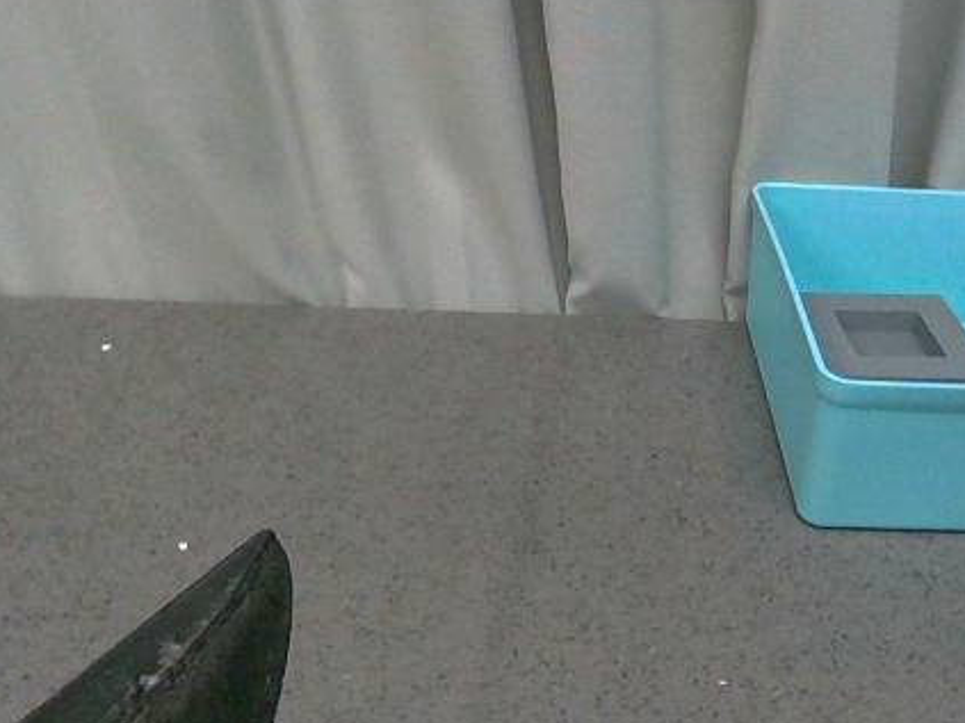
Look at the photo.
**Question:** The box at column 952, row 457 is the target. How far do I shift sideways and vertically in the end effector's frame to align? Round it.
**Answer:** Move the gripper 18 cm right and 19 cm down.

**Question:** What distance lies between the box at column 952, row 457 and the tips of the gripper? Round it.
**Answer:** 39 cm away.

